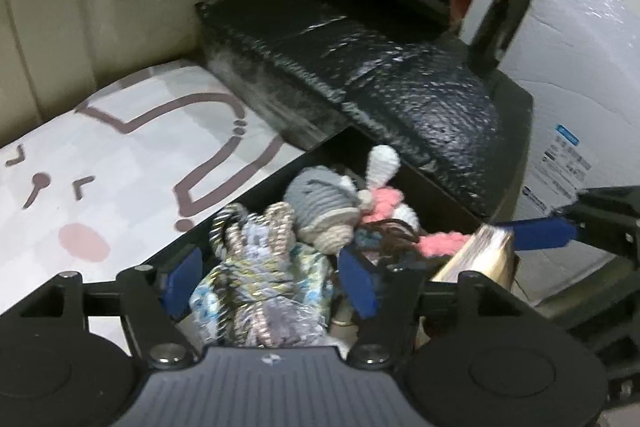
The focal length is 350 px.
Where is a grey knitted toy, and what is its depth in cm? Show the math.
Pixel: (325, 205)
Opposite edges: (287, 188), (353, 227)
Apparent size = √((353 - 287)² + (227 - 188)²) = 77 px
Physical size ≈ 5.2 cm
Distance = focal length · physical size / apparent size = 350 · 5.2 / 77 = 23.6 cm
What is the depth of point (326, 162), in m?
0.272
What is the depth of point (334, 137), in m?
0.258
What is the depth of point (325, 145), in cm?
25.6
